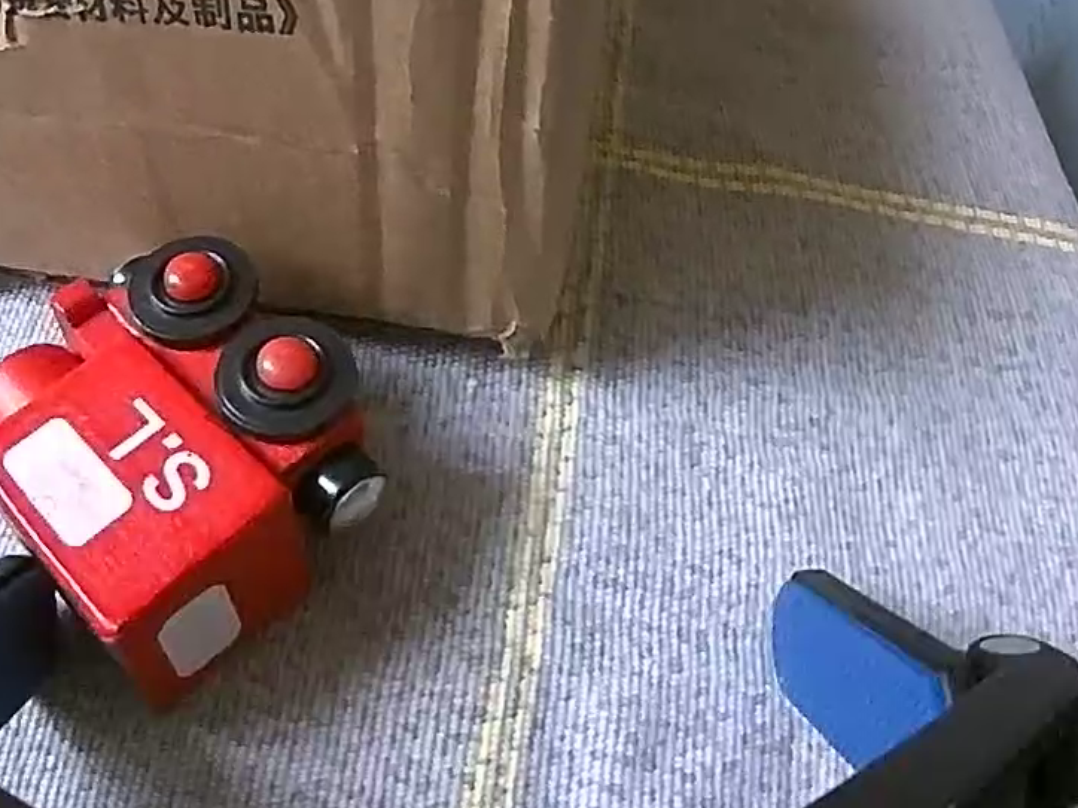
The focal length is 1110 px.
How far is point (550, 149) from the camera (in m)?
0.139
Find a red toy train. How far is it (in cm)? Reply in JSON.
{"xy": [161, 454], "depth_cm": 12.4}
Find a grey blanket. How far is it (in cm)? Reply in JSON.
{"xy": [840, 340], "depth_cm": 18.2}
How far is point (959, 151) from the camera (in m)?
0.215
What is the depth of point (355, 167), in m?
0.146
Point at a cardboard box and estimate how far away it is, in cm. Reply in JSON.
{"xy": [21, 64], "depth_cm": 14.2}
